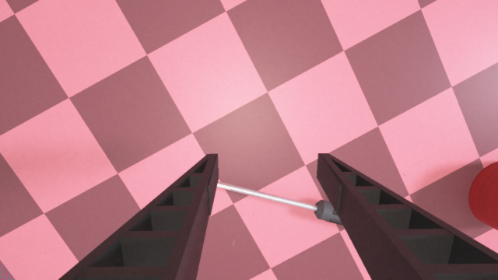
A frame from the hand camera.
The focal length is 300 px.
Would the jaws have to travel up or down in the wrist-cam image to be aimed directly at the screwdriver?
For the fingers to point right at the screwdriver, the wrist-cam view says move down.
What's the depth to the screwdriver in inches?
The screwdriver has a depth from the camera of 8.2 in.
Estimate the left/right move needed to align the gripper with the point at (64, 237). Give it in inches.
Compared with the fingertips, the point at (64, 237) sits off to the side by 5.4 in to the left.
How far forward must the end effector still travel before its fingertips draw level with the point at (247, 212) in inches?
Ignoring sideways offset, the point at (247, 212) is ahead of the fingertips along the approach axis by 2.5 in.
